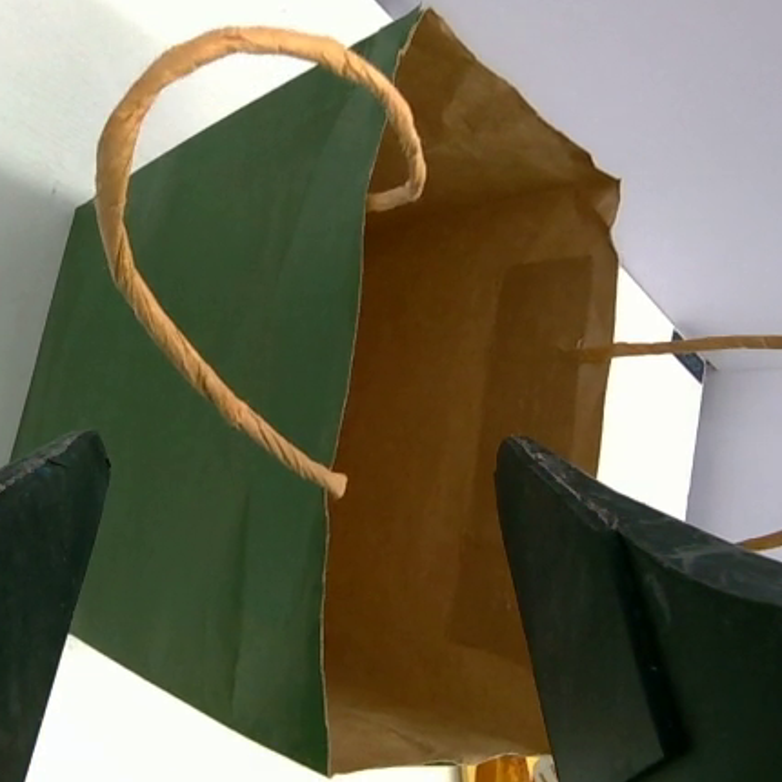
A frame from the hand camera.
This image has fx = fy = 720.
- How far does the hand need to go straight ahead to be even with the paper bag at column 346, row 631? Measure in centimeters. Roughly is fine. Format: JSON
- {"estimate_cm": 2}
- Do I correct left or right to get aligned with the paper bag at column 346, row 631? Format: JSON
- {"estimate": "right"}
